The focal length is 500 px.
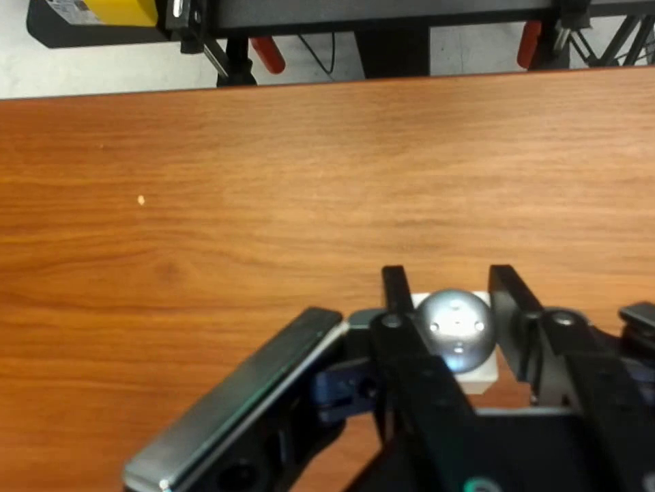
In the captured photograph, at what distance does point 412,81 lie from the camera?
30.0cm

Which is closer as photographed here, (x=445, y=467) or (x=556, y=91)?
(x=445, y=467)

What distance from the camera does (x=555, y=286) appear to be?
26.5 centimetres

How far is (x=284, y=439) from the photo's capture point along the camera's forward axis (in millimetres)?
100

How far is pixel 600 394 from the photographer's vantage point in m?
0.088

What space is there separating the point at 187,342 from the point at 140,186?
10.3cm

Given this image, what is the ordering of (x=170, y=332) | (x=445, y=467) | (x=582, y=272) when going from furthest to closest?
(x=170, y=332) → (x=582, y=272) → (x=445, y=467)

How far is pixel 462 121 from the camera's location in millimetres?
290

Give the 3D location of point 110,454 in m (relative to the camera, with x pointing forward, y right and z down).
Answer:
(0.301, -0.125, 0.121)

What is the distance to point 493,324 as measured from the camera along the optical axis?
15.5cm

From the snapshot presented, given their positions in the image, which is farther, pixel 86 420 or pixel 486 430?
pixel 86 420

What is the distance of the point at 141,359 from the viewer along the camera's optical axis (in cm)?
30.7

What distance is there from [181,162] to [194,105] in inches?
1.51

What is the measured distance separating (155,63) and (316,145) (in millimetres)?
1106

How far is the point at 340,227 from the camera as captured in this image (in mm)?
295

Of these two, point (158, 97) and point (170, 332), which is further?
point (158, 97)

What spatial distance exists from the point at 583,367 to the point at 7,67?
5.243 ft

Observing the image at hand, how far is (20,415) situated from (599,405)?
336mm

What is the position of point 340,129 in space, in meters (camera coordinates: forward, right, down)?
(0.305, 0.008, -0.071)

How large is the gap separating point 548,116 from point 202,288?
0.227m

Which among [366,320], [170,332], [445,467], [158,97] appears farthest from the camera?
[158,97]

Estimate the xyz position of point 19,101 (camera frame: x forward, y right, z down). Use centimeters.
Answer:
(35.4, -20.5, -9.7)

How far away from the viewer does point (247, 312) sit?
0.978 feet
